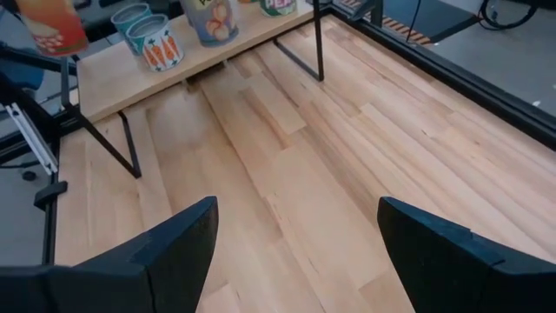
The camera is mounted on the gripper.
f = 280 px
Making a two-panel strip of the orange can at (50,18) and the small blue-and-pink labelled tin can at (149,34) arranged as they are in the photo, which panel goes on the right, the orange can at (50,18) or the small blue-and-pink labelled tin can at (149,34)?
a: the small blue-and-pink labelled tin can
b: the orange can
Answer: a
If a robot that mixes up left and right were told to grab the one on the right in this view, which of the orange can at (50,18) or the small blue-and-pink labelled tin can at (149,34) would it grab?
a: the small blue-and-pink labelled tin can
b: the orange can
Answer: b
